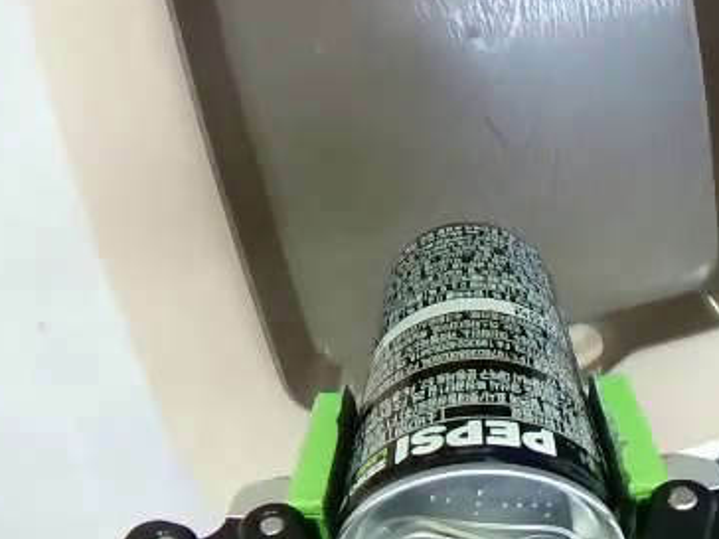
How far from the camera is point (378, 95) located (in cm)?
36.3

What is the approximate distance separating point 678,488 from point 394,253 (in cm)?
29.5

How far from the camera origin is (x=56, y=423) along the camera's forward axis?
48.5cm

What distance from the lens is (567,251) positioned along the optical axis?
39.2cm

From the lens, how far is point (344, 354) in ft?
1.385

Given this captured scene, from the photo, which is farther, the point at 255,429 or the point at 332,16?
the point at 255,429

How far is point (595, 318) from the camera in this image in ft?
1.336

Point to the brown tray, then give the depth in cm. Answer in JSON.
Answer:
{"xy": [409, 77], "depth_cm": 35.9}

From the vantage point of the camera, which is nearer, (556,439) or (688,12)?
(556,439)

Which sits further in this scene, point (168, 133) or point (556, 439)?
point (168, 133)

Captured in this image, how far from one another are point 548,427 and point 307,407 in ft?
1.000

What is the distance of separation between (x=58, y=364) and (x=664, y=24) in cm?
42.9

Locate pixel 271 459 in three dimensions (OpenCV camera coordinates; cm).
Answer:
(-5.9, 12.5, 46.0)

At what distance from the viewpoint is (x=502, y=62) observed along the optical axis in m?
0.353

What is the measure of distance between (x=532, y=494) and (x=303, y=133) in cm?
29.2

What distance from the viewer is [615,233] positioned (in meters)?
0.387

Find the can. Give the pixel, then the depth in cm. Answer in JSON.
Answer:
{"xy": [467, 382], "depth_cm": 12.6}

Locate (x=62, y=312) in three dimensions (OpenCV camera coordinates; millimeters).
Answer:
(-189, 30, 430)

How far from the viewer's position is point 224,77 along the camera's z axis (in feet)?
1.171
